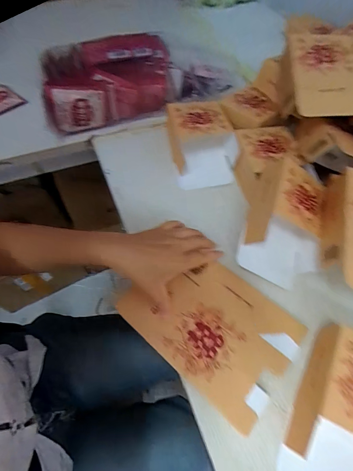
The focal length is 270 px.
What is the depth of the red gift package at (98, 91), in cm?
55.9
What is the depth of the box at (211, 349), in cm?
34.7
